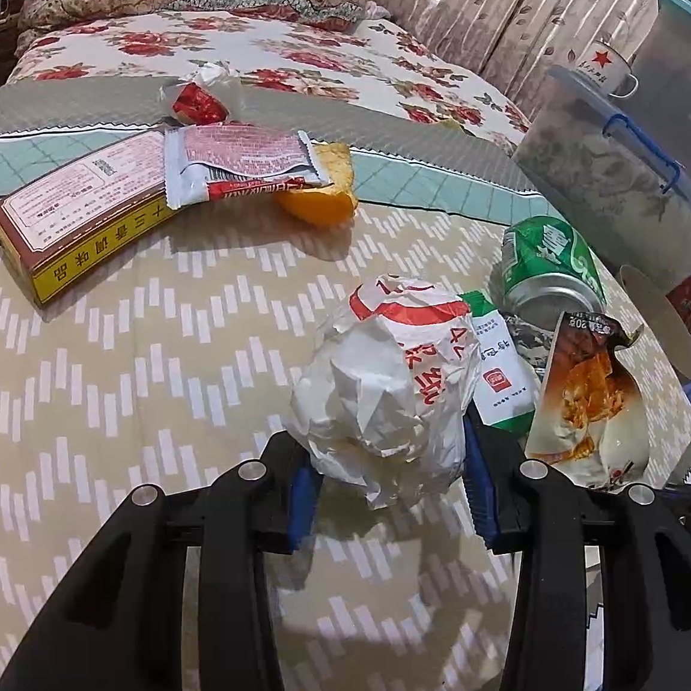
- breadth of the paper at (x=381, y=399): 43 mm
- closest to lens, the paper at (x=381, y=399) or the green can: the paper
